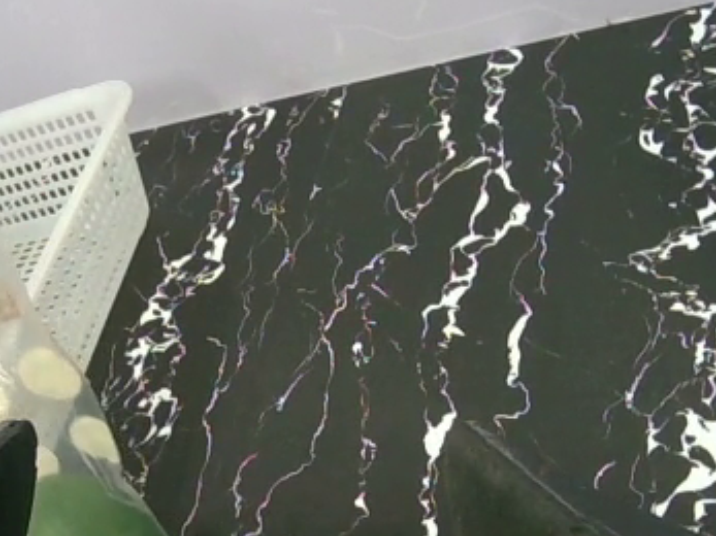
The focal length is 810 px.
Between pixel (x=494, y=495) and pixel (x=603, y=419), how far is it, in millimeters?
297
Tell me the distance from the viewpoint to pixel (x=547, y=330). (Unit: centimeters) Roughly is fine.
45
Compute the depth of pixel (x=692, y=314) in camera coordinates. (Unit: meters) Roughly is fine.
0.43
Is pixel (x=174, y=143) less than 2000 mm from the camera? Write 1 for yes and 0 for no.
1
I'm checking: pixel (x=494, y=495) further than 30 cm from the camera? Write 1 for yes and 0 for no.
0
